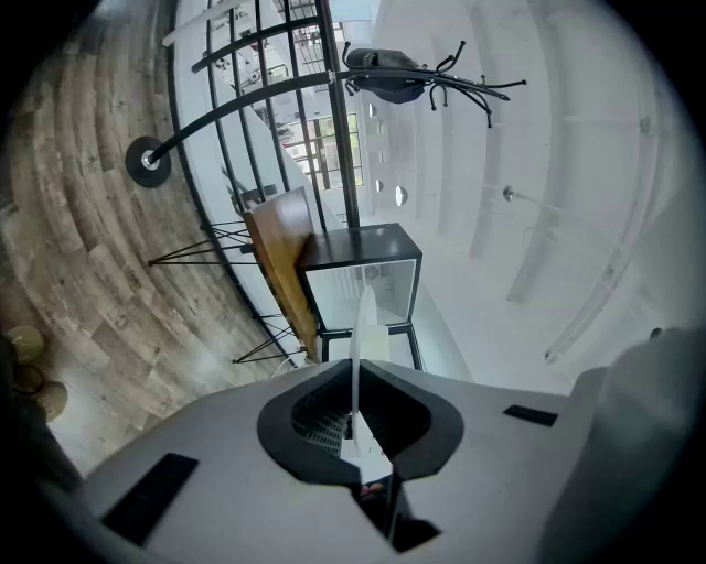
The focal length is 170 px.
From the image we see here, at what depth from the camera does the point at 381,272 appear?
100.2 cm

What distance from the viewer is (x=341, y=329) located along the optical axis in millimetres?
951

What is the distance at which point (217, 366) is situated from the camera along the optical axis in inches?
39.63

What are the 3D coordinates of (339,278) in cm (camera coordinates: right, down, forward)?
(-8.8, -2.3, 101.4)

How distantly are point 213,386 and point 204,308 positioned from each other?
1.950 ft

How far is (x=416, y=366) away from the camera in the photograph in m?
0.790

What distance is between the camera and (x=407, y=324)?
0.920m

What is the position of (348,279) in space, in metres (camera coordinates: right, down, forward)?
(-0.034, -0.017, 1.023)

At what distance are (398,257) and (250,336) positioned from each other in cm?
160.1

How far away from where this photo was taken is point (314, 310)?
2.835 ft

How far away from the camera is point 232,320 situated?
1260 millimetres

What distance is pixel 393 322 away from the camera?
941 mm

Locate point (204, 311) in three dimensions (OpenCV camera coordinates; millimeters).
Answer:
(-1096, 216, 979)

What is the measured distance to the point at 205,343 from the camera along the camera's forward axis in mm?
940
